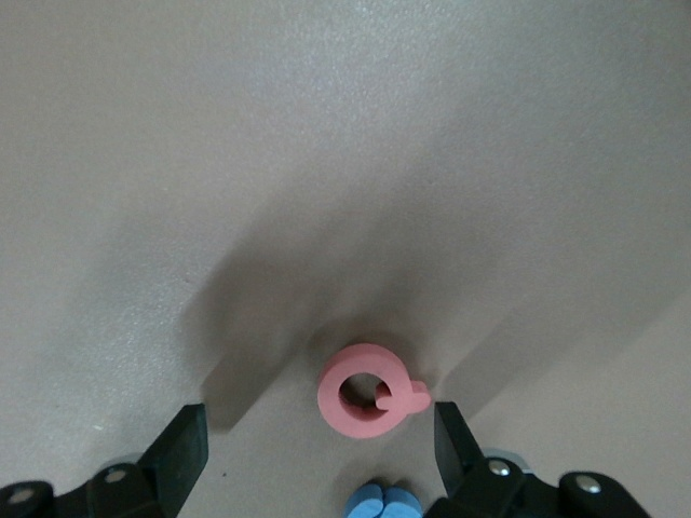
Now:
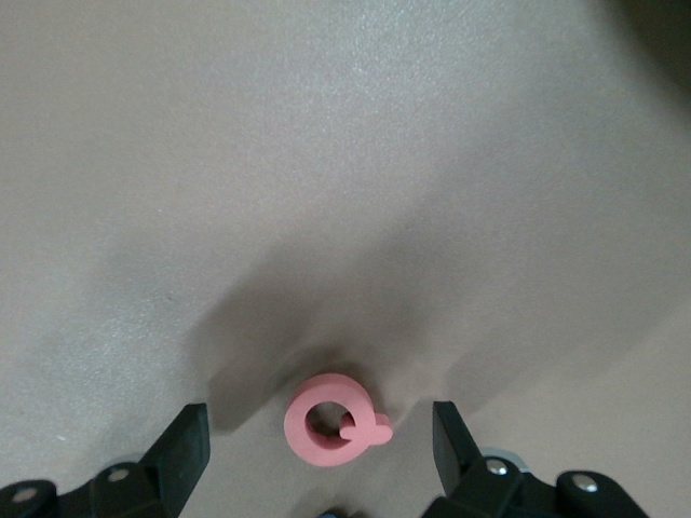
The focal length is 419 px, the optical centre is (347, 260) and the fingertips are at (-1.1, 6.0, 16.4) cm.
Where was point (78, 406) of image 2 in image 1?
[110, 395]
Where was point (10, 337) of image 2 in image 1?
[33, 333]
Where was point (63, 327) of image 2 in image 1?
[83, 319]
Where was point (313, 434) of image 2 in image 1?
[348, 407]
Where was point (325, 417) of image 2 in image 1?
[359, 389]
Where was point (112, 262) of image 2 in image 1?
[124, 248]
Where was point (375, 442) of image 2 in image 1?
[413, 411]
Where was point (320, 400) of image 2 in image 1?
[352, 373]
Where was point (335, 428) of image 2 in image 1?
[370, 399]
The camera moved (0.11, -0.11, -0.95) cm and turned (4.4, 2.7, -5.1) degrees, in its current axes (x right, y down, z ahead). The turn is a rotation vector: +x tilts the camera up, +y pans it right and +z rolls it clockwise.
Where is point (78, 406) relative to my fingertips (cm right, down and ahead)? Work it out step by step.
Match in image 1: (110, 395)
Lens distortion: small
Without the rotation = (110, 395) rotated by (-4.4, -2.7, 5.1) degrees = (63, 412)
Shift in x = 63 - 78 = -15 px
Pixels from centre = 63 - 347 = -284 px
Depth = (focal length × move right - pixels from centre × move ahead) / shift = (419 × 0.11 - (-284) × (-0.95)) / (-15) = (46.09 - 269.8) / (-15) = -223.71 / (-15) = 14.9 cm
Right of the camera = (x - centre x) × depth / focal length = (78 - 347) × 14.9 / 419 = -9.6 cm
Down from the camera = (y - centre y) × depth / focal length = (406 - 260) × 14.9 / 419 = 5.2 cm
Offset = (right, down, depth) - fingertips = (-9.6, 5.2, 14.9) - (-1.1, 6.0, 16.4) = (-8.5, -0.8, -1.5) cm
Is that point where the fingertips would close? no
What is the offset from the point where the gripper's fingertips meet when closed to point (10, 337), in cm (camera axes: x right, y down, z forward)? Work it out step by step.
Match in image 1: (33, 333)
Lens distortion: small
Without the rotation = (33, 333) rotated by (-4.4, -2.7, 5.1) degrees = (-11, 339)
Shift in x = -11 - 10 = -21 px
Pixels from centre = -11 - 347 = -358 px
Depth = (focal length × move right - pixels from centre × move ahead) / shift = (419 × 0.11 - (-358) × (-0.95)) / (-21) = (46.09 - 340.1) / (-21) = -294.01 / (-21) = 14.0 cm
Right of the camera = (x - centre x) × depth / focal length = (10 - 347) × 14.0 / 419 = -11.3 cm
Down from the camera = (y - centre y) × depth / focal length = (337 - 260) × 14.0 / 419 = 2.6 cm
Offset = (right, down, depth) - fingertips = (-11.3, 2.6, 14.0) - (-1.1, 6.0, 16.4) = (-10.2, -3.4, -2.4) cm
Is that point where the fingertips would close? no
